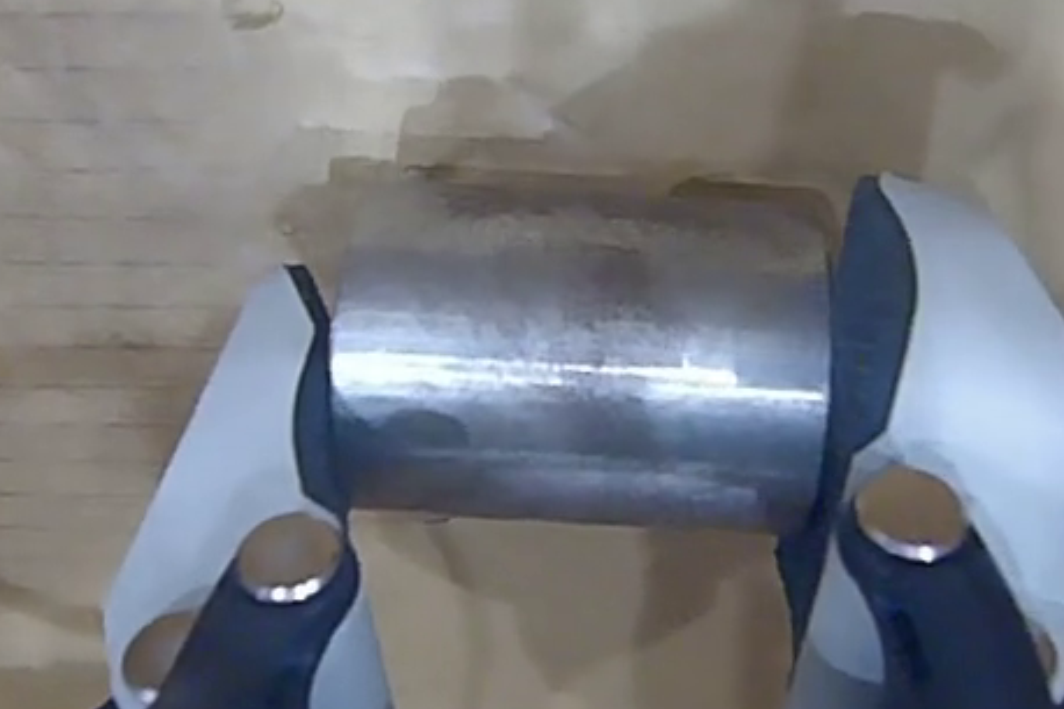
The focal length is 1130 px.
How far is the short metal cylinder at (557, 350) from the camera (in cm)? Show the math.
True size ≈ 4.8 cm
Opposite edges: (330, 340), (827, 364)
Apparent size = sqrt((827 - 330)^2 + (364 - 340)^2) = 498 px
Depth = focal length * true size / apparent size = 1130 * 4.8 / 498 = 10.9 cm
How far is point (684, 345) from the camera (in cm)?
10.8
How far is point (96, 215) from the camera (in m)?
0.145
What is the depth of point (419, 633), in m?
0.186
